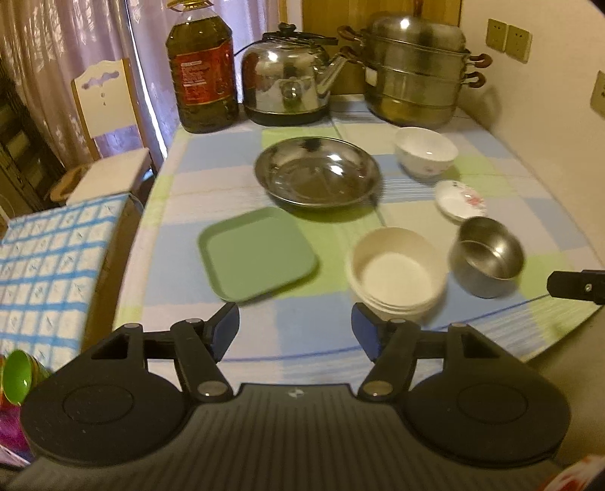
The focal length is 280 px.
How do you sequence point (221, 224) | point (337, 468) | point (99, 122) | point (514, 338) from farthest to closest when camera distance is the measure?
point (99, 122)
point (221, 224)
point (514, 338)
point (337, 468)

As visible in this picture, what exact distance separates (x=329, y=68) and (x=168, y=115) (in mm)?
1346

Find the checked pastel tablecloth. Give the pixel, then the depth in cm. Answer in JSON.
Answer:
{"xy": [212, 181], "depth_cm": 49.7}

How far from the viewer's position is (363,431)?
46 millimetres

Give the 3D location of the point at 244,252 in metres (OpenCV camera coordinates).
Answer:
(-0.071, 0.017, 0.384)

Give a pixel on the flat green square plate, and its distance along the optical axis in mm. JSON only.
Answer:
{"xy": [257, 253], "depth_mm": 383}

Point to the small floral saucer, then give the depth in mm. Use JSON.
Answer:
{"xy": [459, 200], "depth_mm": 441}

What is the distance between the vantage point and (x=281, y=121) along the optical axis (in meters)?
0.62

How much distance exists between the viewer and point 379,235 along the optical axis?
34.8 centimetres

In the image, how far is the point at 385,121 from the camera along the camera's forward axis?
0.64 meters

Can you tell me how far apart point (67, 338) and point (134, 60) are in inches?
57.64

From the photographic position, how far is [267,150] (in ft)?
1.65

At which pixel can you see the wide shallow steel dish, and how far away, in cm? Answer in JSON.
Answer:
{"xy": [316, 174], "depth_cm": 49.4}

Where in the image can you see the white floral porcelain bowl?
(425,155)

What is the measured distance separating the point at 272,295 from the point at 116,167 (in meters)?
1.30

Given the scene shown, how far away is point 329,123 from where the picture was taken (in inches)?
25.28

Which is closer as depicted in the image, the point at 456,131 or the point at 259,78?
the point at 259,78

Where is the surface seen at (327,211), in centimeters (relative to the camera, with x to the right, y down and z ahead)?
(4.9, -4.5, 43.7)

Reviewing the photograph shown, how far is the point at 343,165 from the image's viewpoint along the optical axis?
1.651 feet

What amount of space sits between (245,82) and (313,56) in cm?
17.1

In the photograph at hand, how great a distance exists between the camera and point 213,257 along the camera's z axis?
0.38 m
